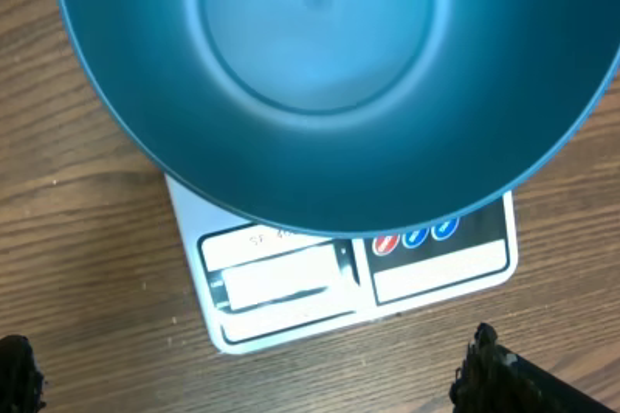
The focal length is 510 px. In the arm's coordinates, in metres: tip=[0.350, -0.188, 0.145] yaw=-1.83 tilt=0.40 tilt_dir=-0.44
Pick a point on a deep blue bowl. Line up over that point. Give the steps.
Deep blue bowl: pixel (352, 59)
Going straight down, the gripper lands at: (234, 244)
Error right in the picture ≈ 0.047 m
Error up in the picture ≈ 0.080 m
Picture right, in the arm's axes = (cos(yaw), sin(yaw)) = (cos(-1.83), sin(-1.83)) = (-0.256, -0.967)
Picture up, in the arm's axes = (-sin(yaw), cos(yaw)) = (0.967, -0.256)
Move = error right * picture right + error up * picture up = 0.047 * (-0.256, -0.967) + 0.080 * (0.967, -0.256) = (0.065, -0.066) m
Goal = tip + move = (0.350, -0.188) + (0.065, -0.066) = (0.415, -0.254) m
Length of the move = sqrt(0.065^2 + (-0.066)^2) = 0.093 m
Lined up already (within 0.02 m)? 0.093 >= 0.02, so no
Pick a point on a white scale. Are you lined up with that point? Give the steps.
White scale: pixel (290, 286)
Going straight down, the gripper lands at: (234, 244)
Error right in the picture ≈ 0.026 m
Error up in the picture ≈ -0.020 m
Picture right, in the arm's axes = (cos(yaw), sin(yaw)) = (cos(-1.83), sin(-1.83)) = (-0.256, -0.967)
Picture up, in the arm's axes = (-sin(yaw), cos(yaw)) = (0.967, -0.256)
Move = error right * picture right + error up * picture up = 0.026 * (-0.256, -0.967) + (-0.020) * (0.967, -0.256) = (-0.026, -0.020) m
Goal = tip + move = (0.350, -0.188) + (-0.026, -0.020) = (0.324, -0.208) m
Length of the move = sqrt((-0.026)^2 + (-0.020)^2) = 0.033 m
Lined up (within 0.02 m)? 0.033 >= 0.02, so no
